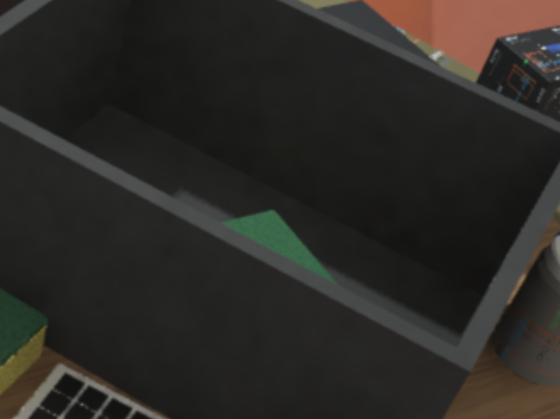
Estimate how far from the lens pixel (177, 192) is.
(A) 163.0 in
(B) 40.0 in
(C) 80.8 in
(B) 40.0 in

Tell me the distance from the viewpoint to pixel (530, 312).
(A) 12.6 in
(B) 7.4 in
(C) 21.4 in
(D) 36.5 in
(D) 36.5 in

Find the depth of pixel (153, 151).
(A) 12.9 in
(B) 23.1 in
(C) 41.3 in
(C) 41.3 in

